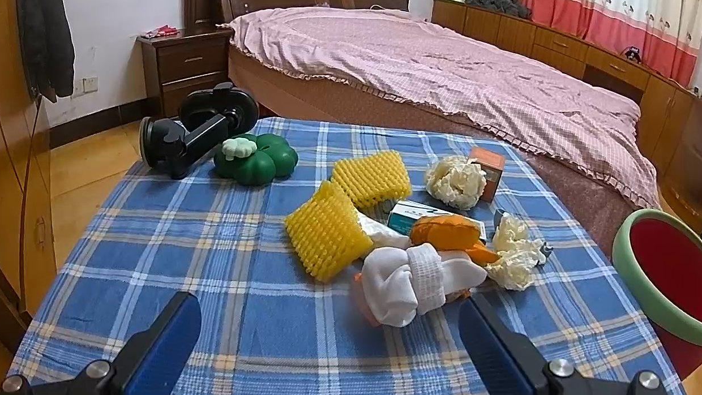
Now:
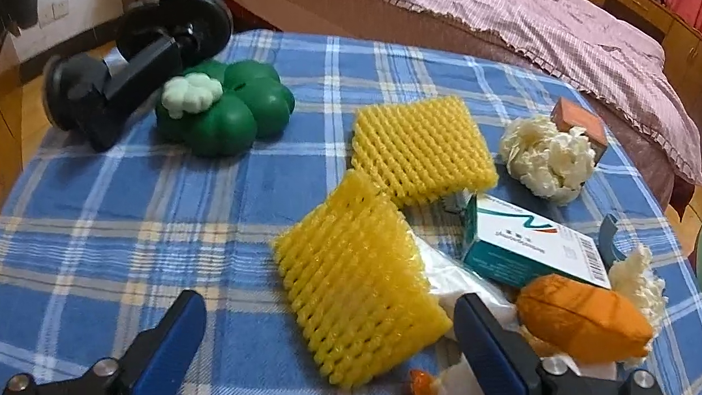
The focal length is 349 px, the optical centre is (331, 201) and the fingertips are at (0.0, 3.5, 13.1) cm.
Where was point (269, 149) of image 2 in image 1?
[282, 183]
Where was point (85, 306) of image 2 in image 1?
[172, 249]
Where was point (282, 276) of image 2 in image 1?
[288, 233]
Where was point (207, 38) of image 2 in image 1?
[243, 119]
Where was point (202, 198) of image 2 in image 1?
[244, 203]
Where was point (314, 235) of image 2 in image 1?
[305, 211]
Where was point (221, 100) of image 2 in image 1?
[255, 153]
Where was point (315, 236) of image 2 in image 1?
[306, 212]
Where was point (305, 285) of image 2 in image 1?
[300, 233]
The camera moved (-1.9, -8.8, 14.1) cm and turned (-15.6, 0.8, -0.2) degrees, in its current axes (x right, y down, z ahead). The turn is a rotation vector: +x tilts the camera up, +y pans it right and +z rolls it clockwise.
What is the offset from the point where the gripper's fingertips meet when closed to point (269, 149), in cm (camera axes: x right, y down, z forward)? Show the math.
Same point in image 1: (282, 183)
Lens distortion: small
Without the rotation = (282, 183) rotated by (15.6, -0.8, 0.2) degrees = (274, 84)
Shift in y = 84 - 149 = -65 px
Pixels from centre = 84 - 201 = -117 px
Depth = (focal length × move down - pixels from centre × move ahead) / shift = (349 × (-8.8) - (-117) × 14.1) / (-65) = (-3071.2 - (-1649.7)) / (-65) = -1421.5 / (-65) = 21.9 cm
Right of the camera = (x - centre x) × depth / focal length = (269 - 331) × 21.9 / 349 = -3.9 cm
Down from the camera = (y - centre y) × depth / focal length = (149 - 201) × 21.9 / 349 = -3.3 cm
Offset = (right, down, depth) - fingertips = (-3.9, -3.3, 21.9) - (0.0, 3.5, 13.1) = (-3.9, -6.8, 8.8) cm
Between the fingers? no
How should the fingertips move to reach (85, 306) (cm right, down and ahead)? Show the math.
Same point in image 1: (172, 249)
Lens distortion: too large to triangulate
Estimated depth ≈ 13.9 cm
Right of the camera ≈ -12.5 cm
Down from the camera ≈ 5.4 cm
Offset = (right, down, depth) - fingertips = (-12.5, 5.4, 13.9) - (0.0, 3.5, 13.1) = (-12.5, 1.9, 0.8) cm
Between the fingers? no
